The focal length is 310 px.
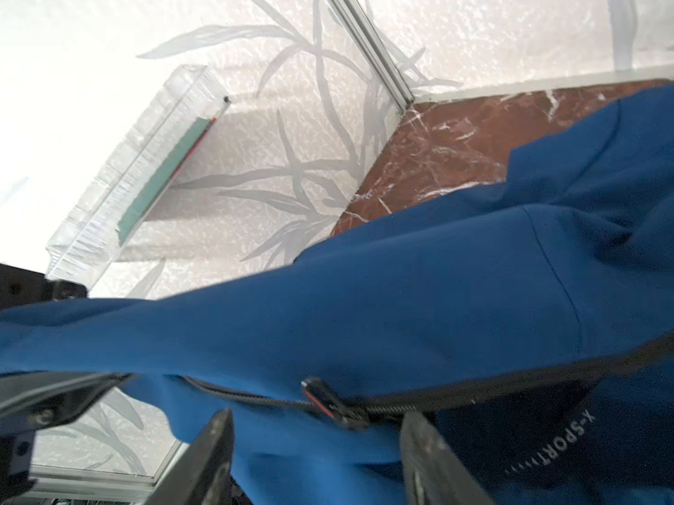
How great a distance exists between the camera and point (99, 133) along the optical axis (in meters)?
0.46

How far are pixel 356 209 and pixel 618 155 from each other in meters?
0.41

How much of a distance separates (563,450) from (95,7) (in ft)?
2.40

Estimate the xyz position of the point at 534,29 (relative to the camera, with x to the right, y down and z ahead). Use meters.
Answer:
(0.290, -0.310, 0.477)

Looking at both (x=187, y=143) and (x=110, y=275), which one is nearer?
(x=187, y=143)

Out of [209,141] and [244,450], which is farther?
[209,141]

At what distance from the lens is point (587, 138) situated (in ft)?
1.17

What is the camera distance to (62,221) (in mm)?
458

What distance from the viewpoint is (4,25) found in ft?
1.21

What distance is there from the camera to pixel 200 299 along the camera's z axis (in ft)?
0.42

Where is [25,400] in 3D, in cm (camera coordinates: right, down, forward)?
(-11.7, 5.2, 10.6)

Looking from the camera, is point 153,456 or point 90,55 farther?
point 153,456

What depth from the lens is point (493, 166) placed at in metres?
0.49

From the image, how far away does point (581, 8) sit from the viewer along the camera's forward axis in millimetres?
425

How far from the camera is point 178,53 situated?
19.28 inches

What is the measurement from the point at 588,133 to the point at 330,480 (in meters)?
0.42

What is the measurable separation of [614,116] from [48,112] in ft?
2.38

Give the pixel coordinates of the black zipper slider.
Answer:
(330,404)
